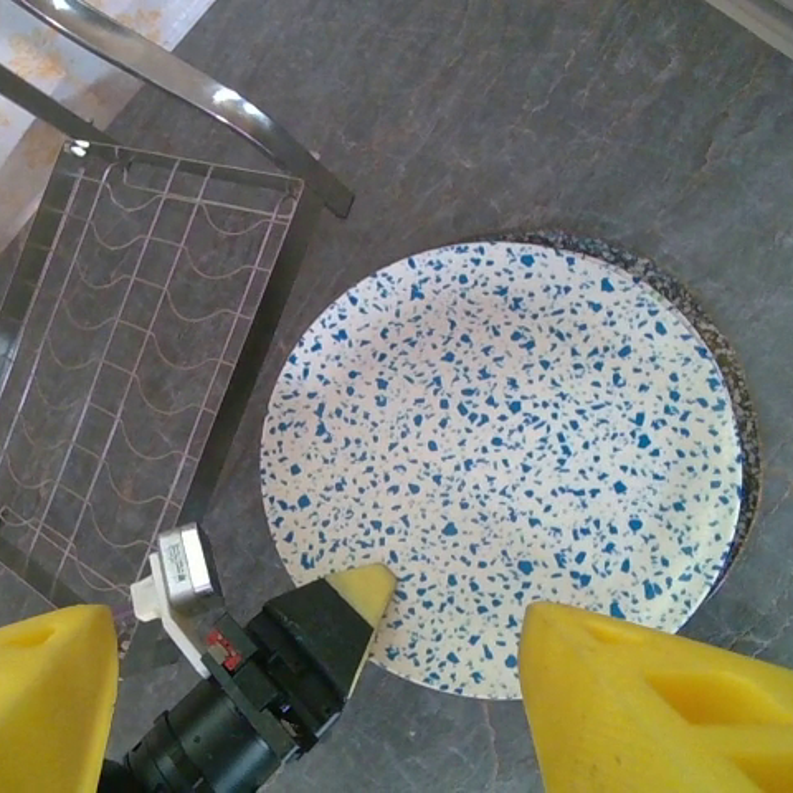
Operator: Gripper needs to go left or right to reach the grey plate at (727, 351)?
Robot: right
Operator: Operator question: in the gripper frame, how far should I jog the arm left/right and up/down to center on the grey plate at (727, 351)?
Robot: right 22.8 centimetres, down 6.3 centimetres
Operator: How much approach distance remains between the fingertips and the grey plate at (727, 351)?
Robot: 26.0 centimetres
